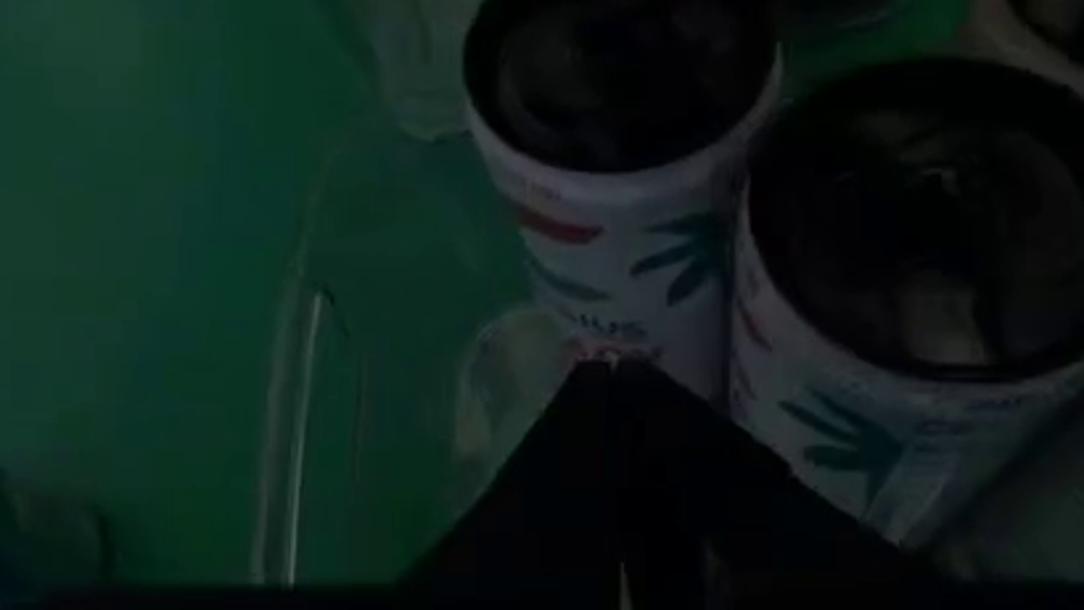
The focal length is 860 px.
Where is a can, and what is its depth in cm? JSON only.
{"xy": [950, 236], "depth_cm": 12.3}
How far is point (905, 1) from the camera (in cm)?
34.4
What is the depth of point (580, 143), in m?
0.143
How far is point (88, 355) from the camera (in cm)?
33.6
